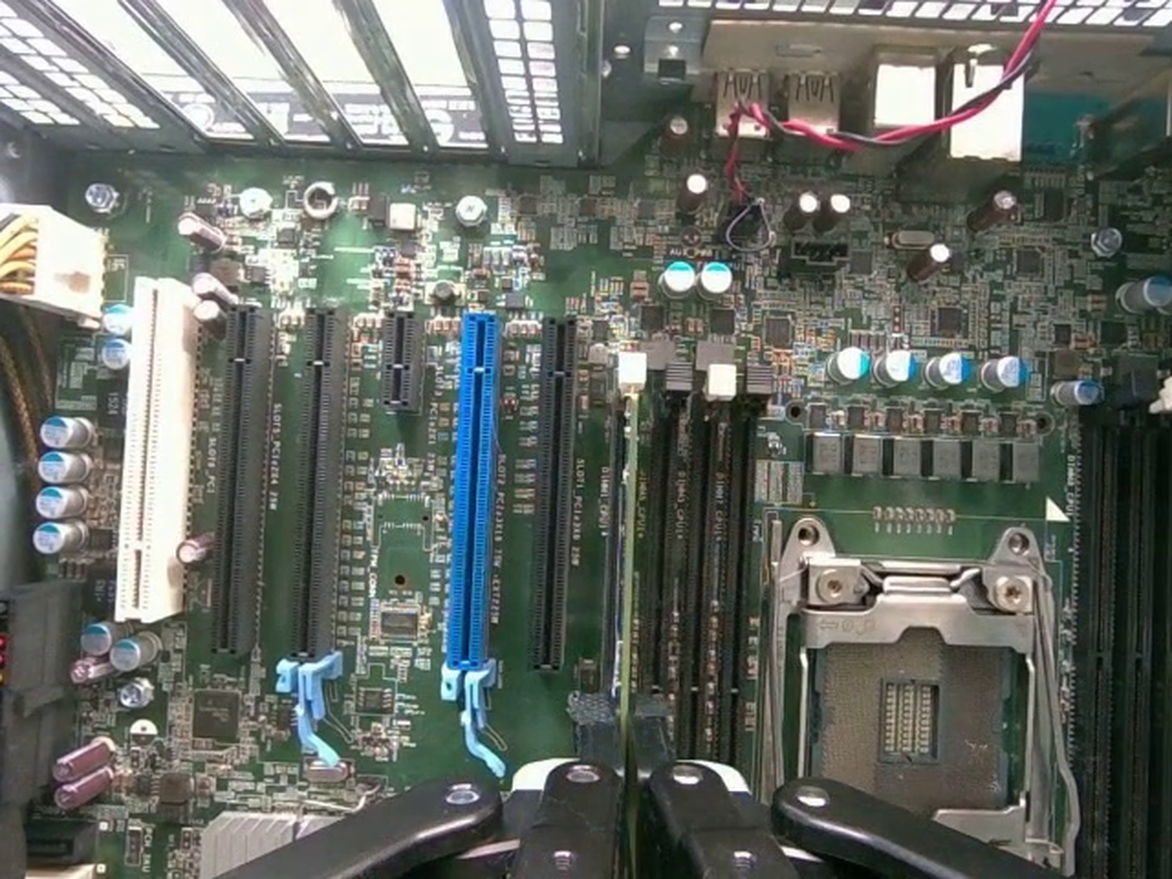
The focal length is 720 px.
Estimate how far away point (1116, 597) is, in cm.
19.1
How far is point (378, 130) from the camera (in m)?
0.181
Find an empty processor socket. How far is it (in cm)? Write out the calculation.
Pixel: (905, 685)
Edge pixels: (814, 721), (1003, 724)
Size in pixels = √((1003 - 814)² + (724 - 721)²) = 189 px
Real size ≈ 5.0 cm
Depth = focal length × real size / size in pixels = 720 × 5.0 / 189 = 19.0 cm
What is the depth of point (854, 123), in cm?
17.8
